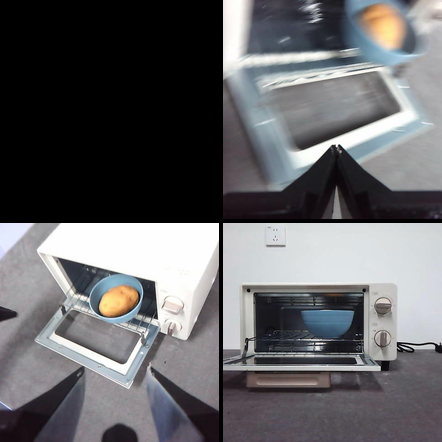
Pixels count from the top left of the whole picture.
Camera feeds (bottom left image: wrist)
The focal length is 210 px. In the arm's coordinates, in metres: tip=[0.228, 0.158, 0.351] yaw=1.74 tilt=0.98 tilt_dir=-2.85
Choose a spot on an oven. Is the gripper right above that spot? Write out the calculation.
Oven: pixel (149, 245)
Spot straight below the gripper: (143, 440)
Error right in the picture ~ 0.043 m
Error up in the picture ~ 0.304 m
Picture right, in the arm's axes = (cos(yaw), sin(yaw)) = (cos(1.74), sin(1.74)) = (-0.168, 0.986)
Picture up, in the arm's axes = (-sin(yaw), cos(yaw)) = (-0.986, -0.168)
Move = error right * picture right + error up * picture up = 0.043 * (-0.168, 0.986) + 0.304 * (-0.986, -0.168) = (-0.307, -0.009) m
Goal = tip + move = (0.228, 0.158) + (-0.307, -0.009) = (-0.079, 0.149) m
Length of the move = sqrt((-0.307)**2 + (-0.009)**2) = 0.307 m
Lined up (within 0.02 m)? 0.307 >= 0.02, so no
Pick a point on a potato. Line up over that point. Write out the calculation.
Potato: pixel (119, 300)
Spot straight below the gripper: (143, 440)
Error right in the picture ~ -0.026 m
Error up in the picture ~ 0.244 m
Picture right, in the arm's axes = (cos(yaw), sin(yaw)) = (cos(1.74), sin(1.74)) = (-0.168, 0.986)
Picture up, in the arm's axes = (-sin(yaw), cos(yaw)) = (-0.986, -0.168)
Move = error right * picture right + error up * picture up = -0.026 * (-0.168, 0.986) + 0.244 * (-0.986, -0.168) = (-0.236, -0.067) m
Goal = tip + move = (0.228, 0.158) + (-0.236, -0.067) = (-0.008, 0.091) m
Length of the move = sqrt((-0.236)**2 + (-0.067)**2) = 0.245 m
Already lined up (within 0.02 m)? 0.245 >= 0.02, so no
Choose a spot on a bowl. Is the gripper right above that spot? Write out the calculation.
Bowl: pixel (95, 297)
Spot straight below the gripper: (143, 440)
Error right in the picture ~ -0.085 m
Error up in the picture ~ 0.277 m
Picture right, in the arm's axes = (cos(yaw), sin(yaw)) = (cos(1.74), sin(1.74)) = (-0.168, 0.986)
Picture up, in the arm's axes = (-sin(yaw), cos(yaw)) = (-0.986, -0.168)
Move = error right * picture right + error up * picture up = -0.085 * (-0.168, 0.986) + 0.277 * (-0.986, -0.168) = (-0.259, -0.130) m
Goal = tip + move = (0.228, 0.158) + (-0.259, -0.130) = (-0.031, 0.028) m
Length of the move = sqrt((-0.259)**2 + (-0.130)**2) = 0.290 m
Lined up (within 0.02 m)? 0.290 >= 0.02, so no
